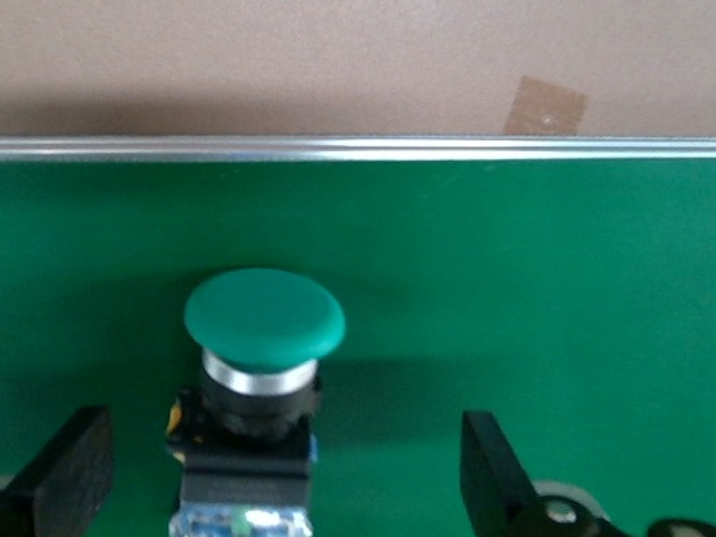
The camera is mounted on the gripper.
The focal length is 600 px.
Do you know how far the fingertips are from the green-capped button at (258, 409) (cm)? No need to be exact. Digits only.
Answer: 3
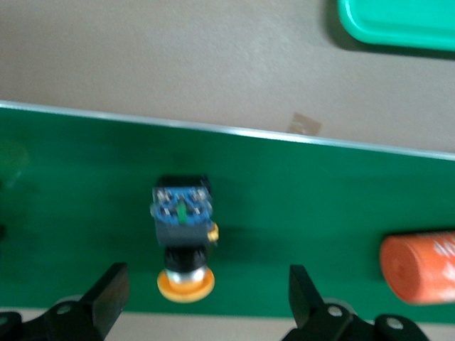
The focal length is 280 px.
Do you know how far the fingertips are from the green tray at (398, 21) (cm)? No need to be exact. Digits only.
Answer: 26
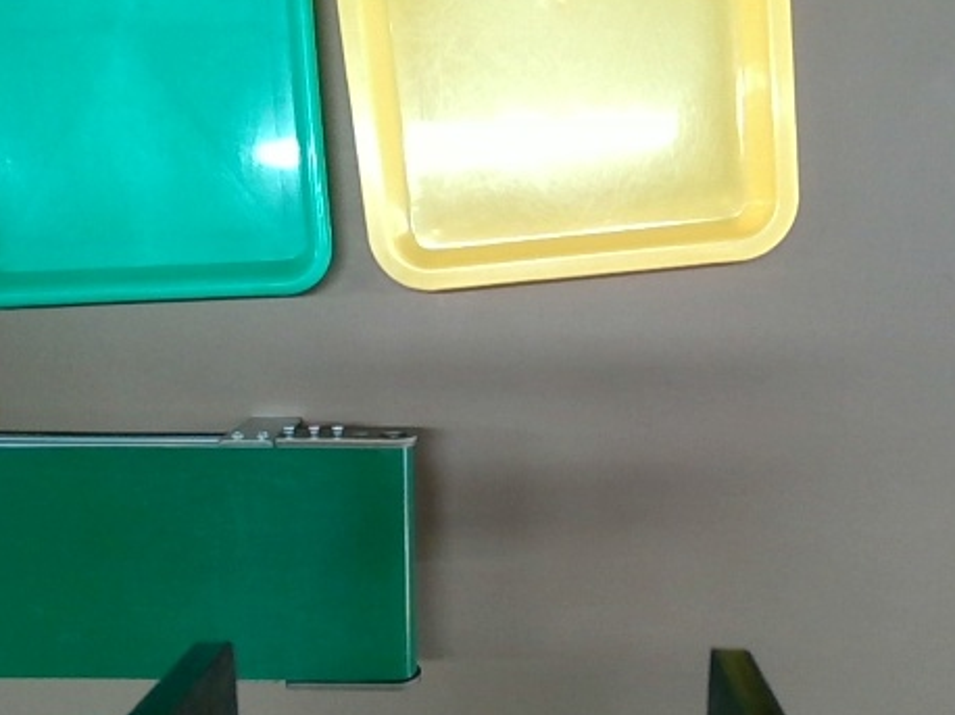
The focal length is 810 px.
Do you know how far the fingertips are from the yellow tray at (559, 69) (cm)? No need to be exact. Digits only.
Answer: 42
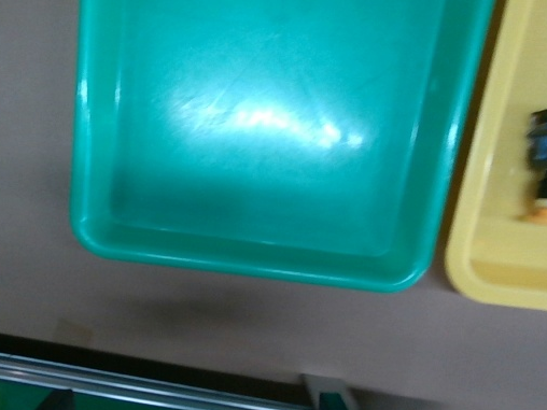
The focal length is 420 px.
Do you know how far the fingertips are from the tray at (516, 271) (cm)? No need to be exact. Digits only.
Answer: 28
